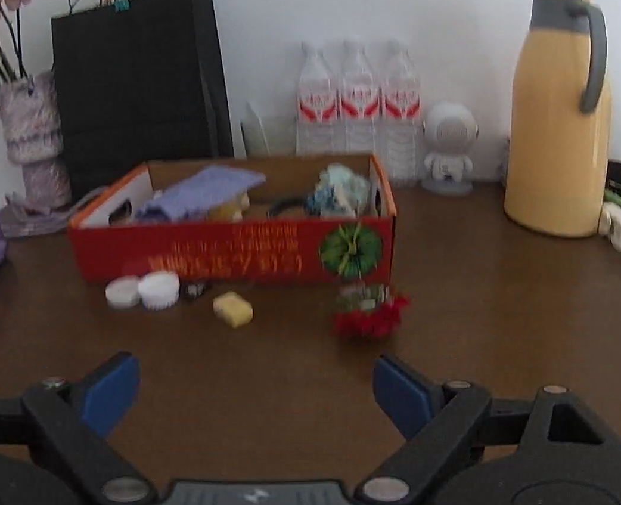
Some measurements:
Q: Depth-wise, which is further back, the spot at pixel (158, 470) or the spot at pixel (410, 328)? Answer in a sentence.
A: Between the spot at pixel (158, 470) and the spot at pixel (410, 328), the greater distance from the camera belongs to the spot at pixel (410, 328).
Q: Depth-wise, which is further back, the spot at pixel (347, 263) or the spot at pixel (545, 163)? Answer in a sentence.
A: Between the spot at pixel (347, 263) and the spot at pixel (545, 163), the greater distance from the camera belongs to the spot at pixel (545, 163).
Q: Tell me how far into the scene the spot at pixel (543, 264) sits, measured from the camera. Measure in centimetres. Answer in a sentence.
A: The distance between the camera and the spot at pixel (543, 264) comes out to 43.3cm.
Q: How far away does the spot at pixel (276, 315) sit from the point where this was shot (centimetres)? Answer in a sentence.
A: The z-distance from the camera to the spot at pixel (276, 315) is 37.7cm.
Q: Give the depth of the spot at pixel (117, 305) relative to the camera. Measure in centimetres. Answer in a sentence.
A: The estimated depth of the spot at pixel (117, 305) from the camera is 39.3cm.
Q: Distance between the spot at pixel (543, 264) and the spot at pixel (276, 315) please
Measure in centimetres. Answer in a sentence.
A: The actual distance between the spot at pixel (543, 264) and the spot at pixel (276, 315) is close to 29.0cm.
